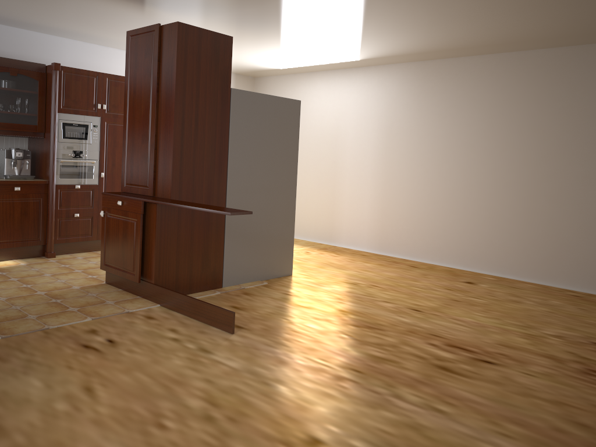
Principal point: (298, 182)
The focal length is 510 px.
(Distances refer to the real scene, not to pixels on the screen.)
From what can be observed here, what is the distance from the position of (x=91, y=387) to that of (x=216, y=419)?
2.28ft

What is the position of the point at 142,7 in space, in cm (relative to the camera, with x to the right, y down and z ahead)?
(-138, -156, 458)

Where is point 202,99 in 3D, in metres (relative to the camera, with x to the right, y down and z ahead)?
(-0.79, -0.68, 4.23)

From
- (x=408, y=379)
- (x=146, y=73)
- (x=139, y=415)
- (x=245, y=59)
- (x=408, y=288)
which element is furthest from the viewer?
(x=245, y=59)

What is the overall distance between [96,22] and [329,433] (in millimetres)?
4574

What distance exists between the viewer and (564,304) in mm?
4590

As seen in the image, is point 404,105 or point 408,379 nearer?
point 408,379

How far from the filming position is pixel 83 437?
6.84 ft

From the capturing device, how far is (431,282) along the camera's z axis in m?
5.18

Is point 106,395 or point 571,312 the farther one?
point 571,312

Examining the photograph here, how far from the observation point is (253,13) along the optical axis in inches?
180

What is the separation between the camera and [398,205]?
6.53 m

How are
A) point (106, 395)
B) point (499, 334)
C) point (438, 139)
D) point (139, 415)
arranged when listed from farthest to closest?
point (438, 139)
point (499, 334)
point (106, 395)
point (139, 415)

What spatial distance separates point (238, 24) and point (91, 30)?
5.75 ft

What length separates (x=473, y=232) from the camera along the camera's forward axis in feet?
19.3

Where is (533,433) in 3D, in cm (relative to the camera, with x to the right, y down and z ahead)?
(105, 112, 230)

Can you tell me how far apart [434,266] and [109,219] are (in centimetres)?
368

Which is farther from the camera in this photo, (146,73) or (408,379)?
(146,73)

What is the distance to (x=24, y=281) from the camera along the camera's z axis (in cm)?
439

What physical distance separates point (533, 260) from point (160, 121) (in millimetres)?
4038

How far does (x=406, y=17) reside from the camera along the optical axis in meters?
4.49

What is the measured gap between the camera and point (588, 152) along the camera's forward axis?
510 cm

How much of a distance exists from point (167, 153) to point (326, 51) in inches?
107
